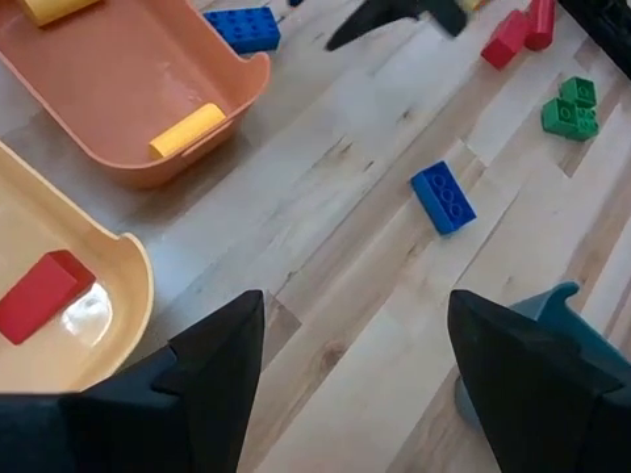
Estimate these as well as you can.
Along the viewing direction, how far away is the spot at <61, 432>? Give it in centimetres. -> 3.5
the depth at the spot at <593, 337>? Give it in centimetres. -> 38.3
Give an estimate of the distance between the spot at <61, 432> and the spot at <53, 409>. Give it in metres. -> 0.002
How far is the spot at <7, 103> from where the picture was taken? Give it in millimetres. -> 319
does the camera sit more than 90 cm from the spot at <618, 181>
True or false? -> false
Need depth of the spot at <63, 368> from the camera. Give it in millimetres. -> 284
